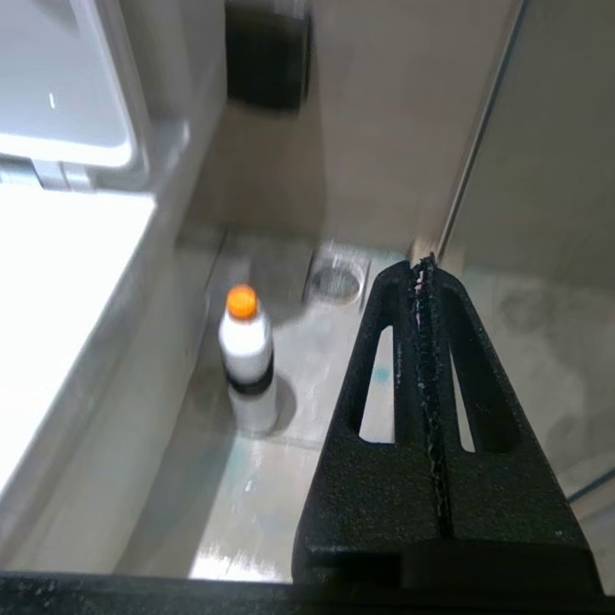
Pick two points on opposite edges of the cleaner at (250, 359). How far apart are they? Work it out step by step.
Physical span ≈ 5.4 cm
Edges: (224, 362), (272, 357)
Span in pixels = √((272 − 224)² + (362 − 357)²) = 48 px
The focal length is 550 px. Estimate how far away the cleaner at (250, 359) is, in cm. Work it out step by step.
Depth = focal length × physical span ÷ span in pixels = 550 × 5.4 ÷ 48 = 61.9 cm
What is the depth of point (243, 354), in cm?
59.5
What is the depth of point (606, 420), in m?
0.833
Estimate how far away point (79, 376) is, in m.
0.380
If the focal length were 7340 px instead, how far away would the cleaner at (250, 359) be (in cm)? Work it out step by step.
Depth = focal length × physical span ÷ span in pixels = 7340 × 5.4 ÷ 48 = 825.8 cm
